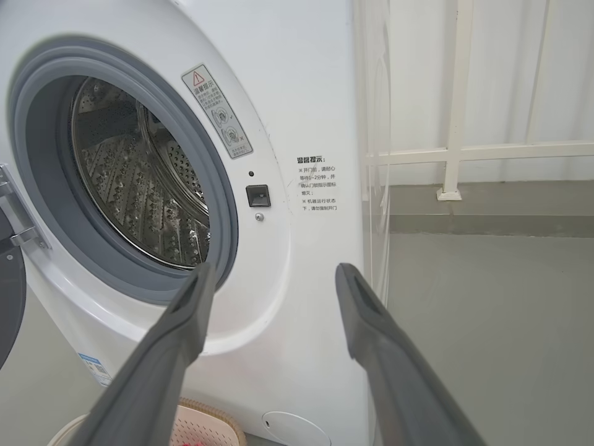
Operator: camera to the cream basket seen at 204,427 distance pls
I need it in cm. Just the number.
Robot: 41.6
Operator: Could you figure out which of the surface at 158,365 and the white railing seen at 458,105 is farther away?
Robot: white railing seen at 458,105
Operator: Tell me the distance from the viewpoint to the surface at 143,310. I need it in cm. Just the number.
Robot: 42.2
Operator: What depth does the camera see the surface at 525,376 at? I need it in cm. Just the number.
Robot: 54.8
